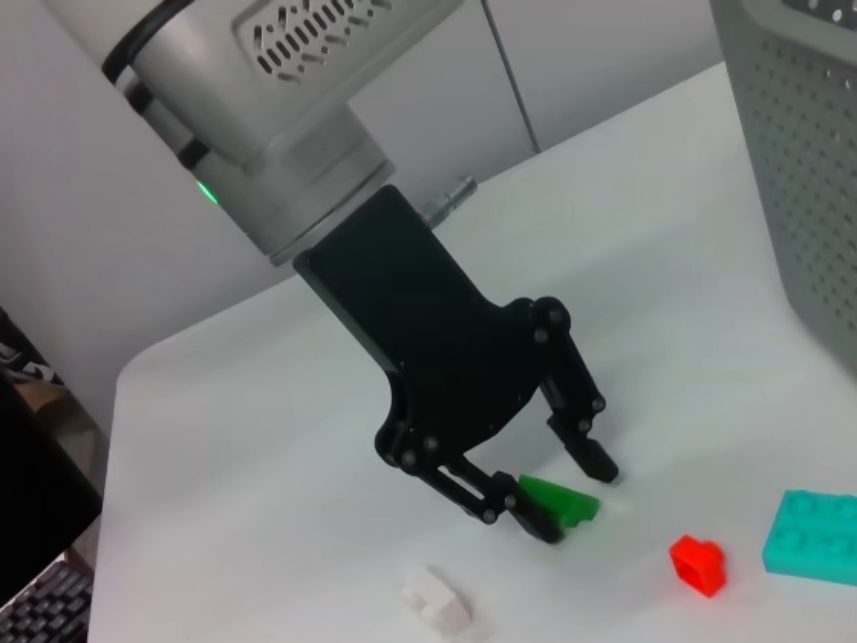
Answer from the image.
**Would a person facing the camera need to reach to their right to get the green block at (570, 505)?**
no

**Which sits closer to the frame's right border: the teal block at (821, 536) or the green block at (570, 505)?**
the teal block

